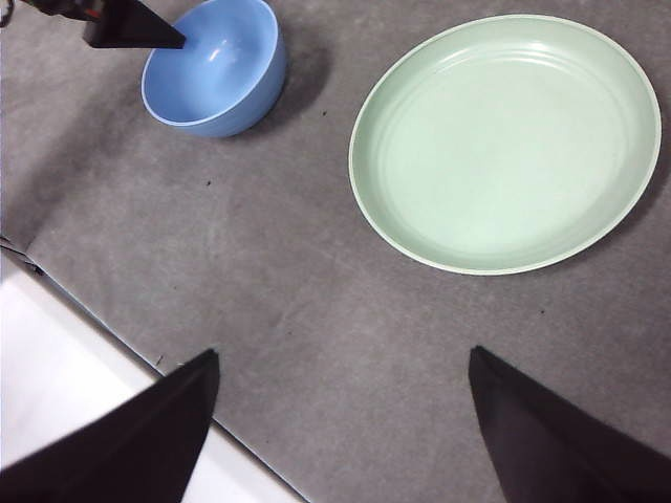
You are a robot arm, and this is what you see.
gripper has to go left to reach the bowl located at [215, 68]? (Y/N) Y
gripper has to go left to reach the empty plate located at [503, 141]? (Y/N) N
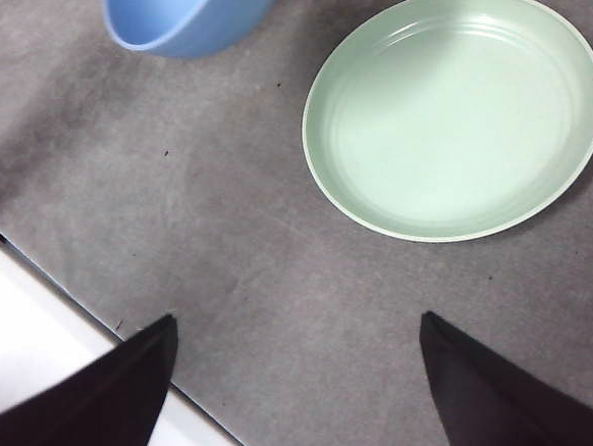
gripper has to go left to reach the green plate located at [455, 112]? (Y/N) N
